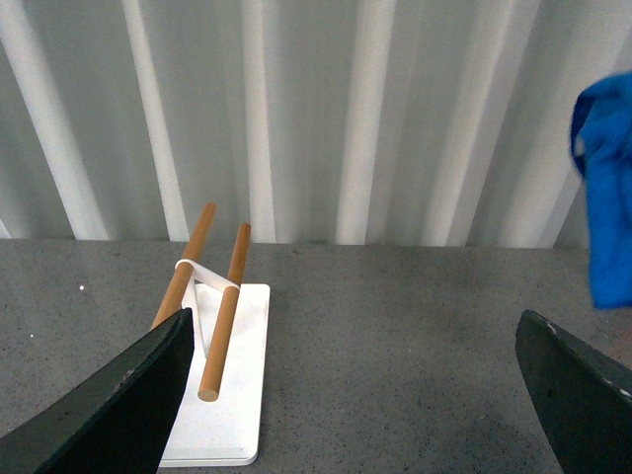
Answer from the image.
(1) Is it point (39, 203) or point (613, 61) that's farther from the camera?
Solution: Point (39, 203)
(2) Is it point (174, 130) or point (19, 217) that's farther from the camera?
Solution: Point (19, 217)
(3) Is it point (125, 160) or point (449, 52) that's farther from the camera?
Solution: Point (125, 160)
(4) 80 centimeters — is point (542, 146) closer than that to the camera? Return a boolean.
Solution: True
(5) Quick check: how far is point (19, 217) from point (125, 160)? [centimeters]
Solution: About 21.1 centimeters
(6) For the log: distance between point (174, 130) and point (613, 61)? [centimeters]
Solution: About 59.0 centimeters
